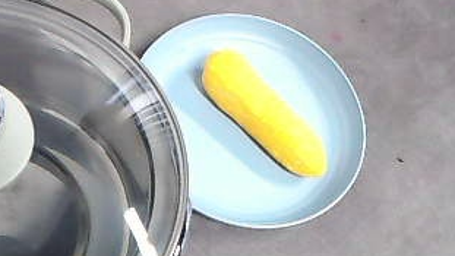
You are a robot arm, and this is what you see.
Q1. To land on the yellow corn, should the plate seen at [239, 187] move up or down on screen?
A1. Up

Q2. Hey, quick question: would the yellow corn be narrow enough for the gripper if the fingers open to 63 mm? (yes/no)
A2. Yes

